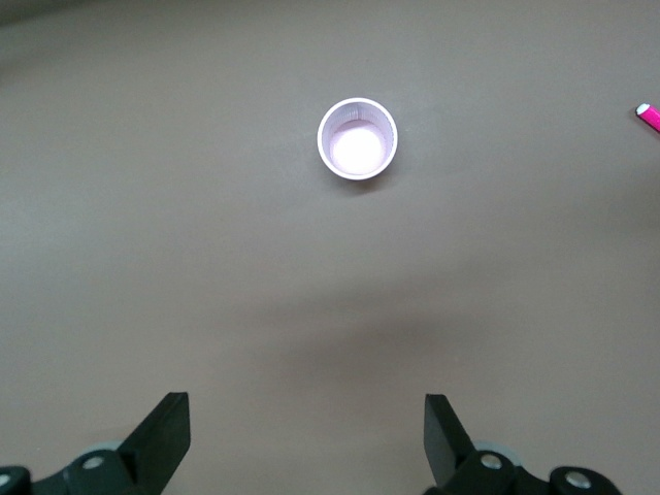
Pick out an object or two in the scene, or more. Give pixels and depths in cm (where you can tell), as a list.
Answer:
- pale pink cup [358, 138]: 53.3 cm
- pink marker [648, 117]

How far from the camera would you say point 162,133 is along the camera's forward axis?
549 millimetres

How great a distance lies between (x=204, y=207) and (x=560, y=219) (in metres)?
0.486

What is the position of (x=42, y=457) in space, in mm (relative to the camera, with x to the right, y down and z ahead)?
(-464, 328, 634)

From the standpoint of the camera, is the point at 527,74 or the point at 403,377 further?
the point at 403,377

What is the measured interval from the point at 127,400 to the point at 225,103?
18.44 inches

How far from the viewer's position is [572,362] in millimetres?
557

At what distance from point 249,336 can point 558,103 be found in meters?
0.525

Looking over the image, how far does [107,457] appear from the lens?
0.350ft

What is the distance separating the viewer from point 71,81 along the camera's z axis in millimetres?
547

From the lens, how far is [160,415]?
0.130 metres

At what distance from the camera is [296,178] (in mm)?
547

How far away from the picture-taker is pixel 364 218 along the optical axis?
0.548 m

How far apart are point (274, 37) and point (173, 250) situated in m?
0.322

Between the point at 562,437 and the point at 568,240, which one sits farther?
the point at 562,437

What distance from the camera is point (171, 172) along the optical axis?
21.90 inches

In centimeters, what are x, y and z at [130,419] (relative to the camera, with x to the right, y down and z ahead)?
(-31.5, 25.9, 61.5)

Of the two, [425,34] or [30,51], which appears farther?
[30,51]
